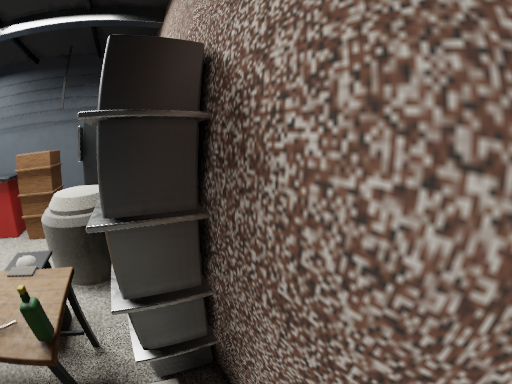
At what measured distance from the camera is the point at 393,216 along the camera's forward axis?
0.966 feet

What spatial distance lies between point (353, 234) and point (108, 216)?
0.921 meters

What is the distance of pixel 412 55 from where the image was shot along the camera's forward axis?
22.3 centimetres

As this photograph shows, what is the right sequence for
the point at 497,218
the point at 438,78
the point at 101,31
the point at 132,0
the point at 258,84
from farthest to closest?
the point at 101,31 → the point at 132,0 → the point at 258,84 → the point at 438,78 → the point at 497,218

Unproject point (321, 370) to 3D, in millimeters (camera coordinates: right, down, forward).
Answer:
(179, 487, 427)

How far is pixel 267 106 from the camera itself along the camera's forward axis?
54.9cm

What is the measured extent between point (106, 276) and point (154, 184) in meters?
2.043

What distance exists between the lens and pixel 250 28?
0.578 m

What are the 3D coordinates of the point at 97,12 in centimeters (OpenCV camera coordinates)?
(-270.6, -306.5, 202.4)

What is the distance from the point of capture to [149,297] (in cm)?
93.3

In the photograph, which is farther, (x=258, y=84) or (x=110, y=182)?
(x=110, y=182)

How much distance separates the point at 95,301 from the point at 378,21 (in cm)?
283.0

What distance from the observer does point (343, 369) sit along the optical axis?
36.6 centimetres

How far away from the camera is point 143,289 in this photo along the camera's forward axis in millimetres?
922

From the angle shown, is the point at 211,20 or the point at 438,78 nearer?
the point at 438,78

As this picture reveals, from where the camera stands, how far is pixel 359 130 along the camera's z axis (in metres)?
0.335

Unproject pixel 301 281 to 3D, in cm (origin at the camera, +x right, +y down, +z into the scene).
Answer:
(11.2, 22.0, 49.1)

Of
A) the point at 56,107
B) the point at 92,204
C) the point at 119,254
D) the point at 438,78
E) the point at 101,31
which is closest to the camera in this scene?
the point at 438,78

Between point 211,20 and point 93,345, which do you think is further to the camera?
point 93,345

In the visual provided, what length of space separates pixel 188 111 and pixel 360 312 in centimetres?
88.3

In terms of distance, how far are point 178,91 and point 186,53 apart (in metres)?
0.193

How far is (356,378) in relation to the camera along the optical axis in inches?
13.01

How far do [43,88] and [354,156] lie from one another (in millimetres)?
6932
